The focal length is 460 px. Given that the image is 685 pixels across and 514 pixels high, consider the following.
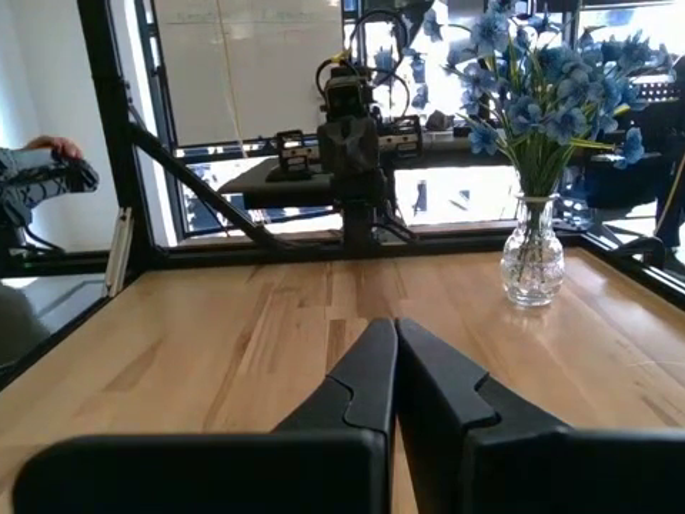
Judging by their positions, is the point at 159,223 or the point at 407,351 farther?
the point at 159,223

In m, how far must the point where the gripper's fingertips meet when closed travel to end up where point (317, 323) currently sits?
0.454

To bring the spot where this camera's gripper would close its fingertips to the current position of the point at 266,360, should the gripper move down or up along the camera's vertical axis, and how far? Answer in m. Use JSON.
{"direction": "down", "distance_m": 0.088}

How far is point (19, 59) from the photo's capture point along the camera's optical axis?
286.7 centimetres

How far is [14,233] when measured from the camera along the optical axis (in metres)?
0.785

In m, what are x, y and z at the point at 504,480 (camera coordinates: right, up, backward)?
(0.016, -0.022, -0.045)

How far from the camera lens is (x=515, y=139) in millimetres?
487

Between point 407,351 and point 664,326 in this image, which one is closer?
point 407,351

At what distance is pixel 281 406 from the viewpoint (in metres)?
0.405

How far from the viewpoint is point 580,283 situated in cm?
61.8

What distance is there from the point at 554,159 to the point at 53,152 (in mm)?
793

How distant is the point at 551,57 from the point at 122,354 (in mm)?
545

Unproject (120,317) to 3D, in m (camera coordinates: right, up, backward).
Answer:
(-0.288, -0.079, -0.608)

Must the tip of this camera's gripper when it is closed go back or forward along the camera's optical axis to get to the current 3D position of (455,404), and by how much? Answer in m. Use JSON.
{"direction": "back", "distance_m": 0.044}

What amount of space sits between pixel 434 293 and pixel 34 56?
10.662 ft

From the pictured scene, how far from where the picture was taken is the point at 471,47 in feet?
1.549

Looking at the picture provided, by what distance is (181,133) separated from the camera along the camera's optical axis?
3283 millimetres

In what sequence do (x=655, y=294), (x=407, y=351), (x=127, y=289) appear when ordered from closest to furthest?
(x=407, y=351), (x=655, y=294), (x=127, y=289)

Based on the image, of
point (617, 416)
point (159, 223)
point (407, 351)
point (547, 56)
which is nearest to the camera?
point (407, 351)

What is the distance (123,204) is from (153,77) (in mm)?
2894

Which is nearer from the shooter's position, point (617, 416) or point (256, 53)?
point (617, 416)

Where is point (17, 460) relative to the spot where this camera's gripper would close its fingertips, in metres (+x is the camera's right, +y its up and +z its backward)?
(-0.266, -0.139, -0.253)

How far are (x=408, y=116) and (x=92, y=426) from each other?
0.484 metres

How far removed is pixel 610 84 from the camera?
16.99 inches

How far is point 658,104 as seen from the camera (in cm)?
235.1

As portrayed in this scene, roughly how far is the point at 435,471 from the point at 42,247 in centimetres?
92.2

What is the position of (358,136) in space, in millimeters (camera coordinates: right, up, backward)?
(20, 144, -553)
